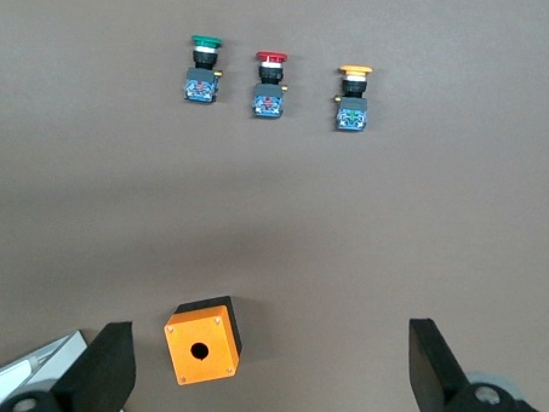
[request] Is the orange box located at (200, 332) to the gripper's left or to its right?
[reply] Left.
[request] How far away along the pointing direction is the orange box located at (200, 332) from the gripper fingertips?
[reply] ~374 millimeters.
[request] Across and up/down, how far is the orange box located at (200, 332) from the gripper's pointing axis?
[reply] 107 millimeters to the left; 193 millimeters down.
